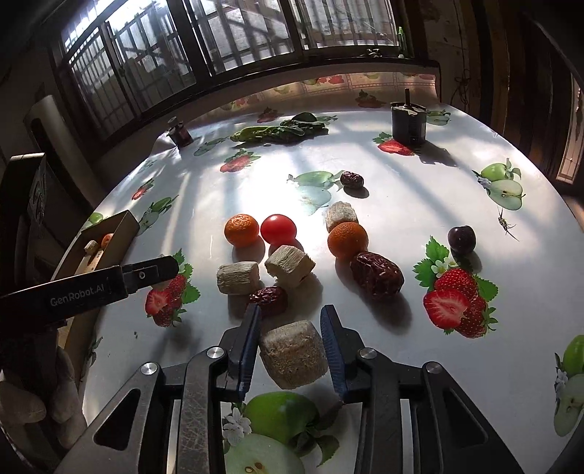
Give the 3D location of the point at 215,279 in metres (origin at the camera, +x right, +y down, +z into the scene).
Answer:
(-0.068, 0.026, 0.202)

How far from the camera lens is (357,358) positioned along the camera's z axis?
7.6 cm

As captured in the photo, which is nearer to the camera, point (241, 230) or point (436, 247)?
point (436, 247)

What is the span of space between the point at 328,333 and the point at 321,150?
0.970 ft

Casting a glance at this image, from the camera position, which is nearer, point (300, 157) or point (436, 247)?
point (436, 247)

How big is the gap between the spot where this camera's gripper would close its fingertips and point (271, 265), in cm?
4.9

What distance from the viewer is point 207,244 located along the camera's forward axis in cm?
23.8

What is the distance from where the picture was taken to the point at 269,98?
0.521m

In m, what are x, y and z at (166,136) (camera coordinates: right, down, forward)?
(-0.421, -0.400, 0.615)

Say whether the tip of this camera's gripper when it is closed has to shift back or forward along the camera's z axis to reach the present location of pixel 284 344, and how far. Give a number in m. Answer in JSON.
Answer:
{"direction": "back", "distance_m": 0.027}

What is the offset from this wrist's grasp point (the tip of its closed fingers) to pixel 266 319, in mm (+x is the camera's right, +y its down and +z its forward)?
(-17, 15, 35)

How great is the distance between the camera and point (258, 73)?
931 millimetres

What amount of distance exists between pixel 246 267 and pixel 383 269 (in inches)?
3.94

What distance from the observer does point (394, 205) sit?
208mm

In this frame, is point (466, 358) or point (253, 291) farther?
point (253, 291)

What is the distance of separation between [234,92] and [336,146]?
1068mm

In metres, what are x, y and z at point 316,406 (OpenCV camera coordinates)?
(0.017, 0.097, 0.116)

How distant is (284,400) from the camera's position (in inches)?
4.82

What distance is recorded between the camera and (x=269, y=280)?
0.188 meters

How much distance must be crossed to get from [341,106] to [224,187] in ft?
1.250

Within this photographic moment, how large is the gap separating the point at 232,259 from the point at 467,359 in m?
0.218

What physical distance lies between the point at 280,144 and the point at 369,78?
1.114 ft

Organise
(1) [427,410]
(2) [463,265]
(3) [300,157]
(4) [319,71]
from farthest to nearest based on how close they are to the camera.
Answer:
(4) [319,71]
(3) [300,157]
(2) [463,265]
(1) [427,410]

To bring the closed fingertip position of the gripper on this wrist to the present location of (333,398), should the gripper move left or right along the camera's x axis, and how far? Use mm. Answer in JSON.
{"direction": "right", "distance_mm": 27}

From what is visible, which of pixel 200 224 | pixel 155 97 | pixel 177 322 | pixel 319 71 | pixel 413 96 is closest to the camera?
pixel 177 322

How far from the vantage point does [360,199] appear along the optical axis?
0.226m

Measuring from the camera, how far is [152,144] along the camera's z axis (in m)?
1.268
